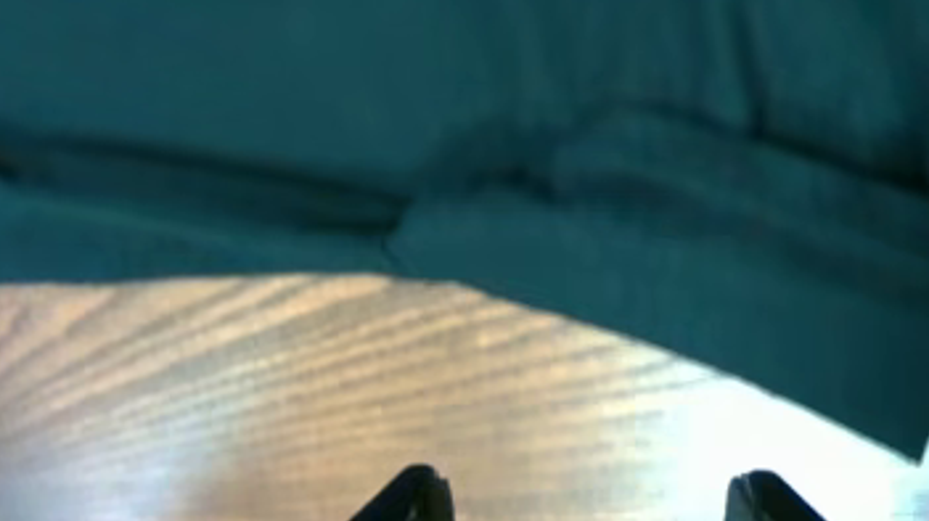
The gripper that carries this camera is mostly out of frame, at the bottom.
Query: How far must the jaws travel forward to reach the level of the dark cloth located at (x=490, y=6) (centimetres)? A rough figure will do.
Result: 20 cm
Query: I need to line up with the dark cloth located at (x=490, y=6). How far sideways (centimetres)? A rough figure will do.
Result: left 3 cm
